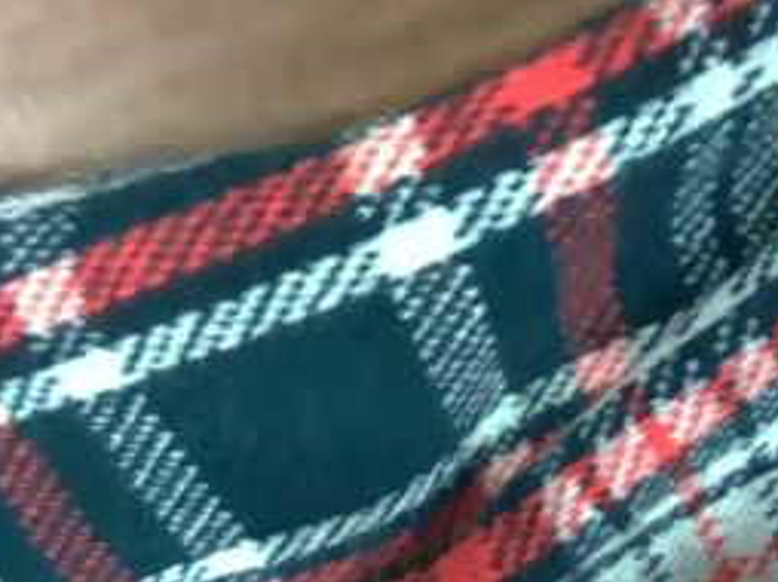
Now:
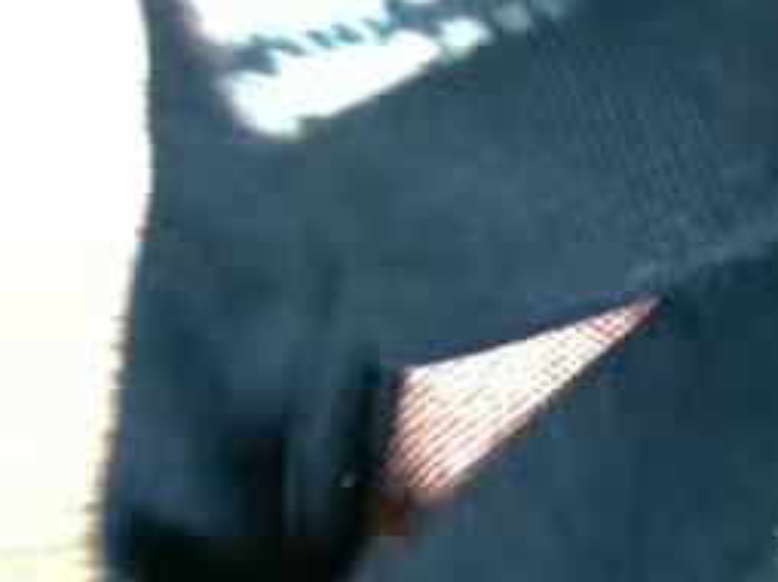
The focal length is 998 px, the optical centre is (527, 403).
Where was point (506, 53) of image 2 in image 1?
out of view
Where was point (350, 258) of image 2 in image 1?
out of view
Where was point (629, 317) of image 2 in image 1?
out of view
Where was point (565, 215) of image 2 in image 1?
out of view
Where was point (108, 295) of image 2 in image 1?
out of view
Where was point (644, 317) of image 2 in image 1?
out of view
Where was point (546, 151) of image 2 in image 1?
out of view
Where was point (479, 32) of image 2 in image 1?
out of view
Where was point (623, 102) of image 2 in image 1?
out of view
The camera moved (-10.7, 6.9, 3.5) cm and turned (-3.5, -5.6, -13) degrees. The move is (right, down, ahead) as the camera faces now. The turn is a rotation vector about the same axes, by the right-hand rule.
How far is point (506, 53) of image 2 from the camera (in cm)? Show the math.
In image 1: out of view, so can't triangulate
Depth ≈ 8.3 cm
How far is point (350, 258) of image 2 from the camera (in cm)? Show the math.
In image 1: out of view, so can't triangulate
Depth ≈ 8.8 cm
